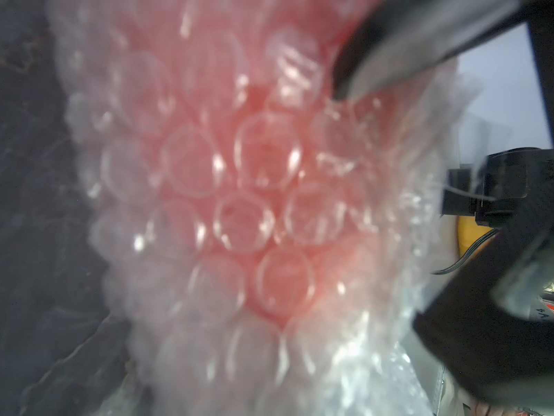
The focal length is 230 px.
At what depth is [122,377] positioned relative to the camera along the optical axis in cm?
8.8

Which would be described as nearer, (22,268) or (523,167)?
(22,268)

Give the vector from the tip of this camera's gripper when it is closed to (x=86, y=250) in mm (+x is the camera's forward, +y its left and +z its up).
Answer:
(-17, 64, 36)

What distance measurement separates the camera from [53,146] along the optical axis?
7.1cm

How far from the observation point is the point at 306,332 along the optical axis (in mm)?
92

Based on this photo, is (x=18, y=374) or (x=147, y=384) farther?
(x=147, y=384)

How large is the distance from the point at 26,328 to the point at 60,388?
22 mm

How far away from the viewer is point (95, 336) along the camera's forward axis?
0.268 feet

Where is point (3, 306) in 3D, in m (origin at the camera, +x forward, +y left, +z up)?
(0.066, 0.077, -0.026)

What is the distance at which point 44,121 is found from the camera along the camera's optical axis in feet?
0.228

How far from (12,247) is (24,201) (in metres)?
0.013

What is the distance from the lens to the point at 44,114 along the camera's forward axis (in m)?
0.069

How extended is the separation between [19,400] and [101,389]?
0.82 inches

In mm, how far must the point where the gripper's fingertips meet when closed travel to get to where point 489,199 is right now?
312

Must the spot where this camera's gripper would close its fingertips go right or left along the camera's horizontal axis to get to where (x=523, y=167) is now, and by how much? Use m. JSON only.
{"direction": "right", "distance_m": 0.262}

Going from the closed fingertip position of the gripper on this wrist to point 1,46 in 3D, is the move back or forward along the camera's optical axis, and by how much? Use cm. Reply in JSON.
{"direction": "back", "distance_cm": 3.3}

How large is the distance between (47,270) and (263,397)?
0.270 feet

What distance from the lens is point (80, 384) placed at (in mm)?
79

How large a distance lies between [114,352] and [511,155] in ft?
1.239

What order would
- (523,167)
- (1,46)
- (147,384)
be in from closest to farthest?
(1,46), (147,384), (523,167)

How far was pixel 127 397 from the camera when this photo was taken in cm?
8.9

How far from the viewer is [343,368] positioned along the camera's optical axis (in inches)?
4.01

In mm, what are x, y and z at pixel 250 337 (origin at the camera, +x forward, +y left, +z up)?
(87, 10, -45)

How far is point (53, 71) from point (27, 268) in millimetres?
56

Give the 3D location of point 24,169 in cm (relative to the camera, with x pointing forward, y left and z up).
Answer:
(6.7, 7.3, 1.1)

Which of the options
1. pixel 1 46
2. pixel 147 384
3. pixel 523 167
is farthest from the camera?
pixel 523 167
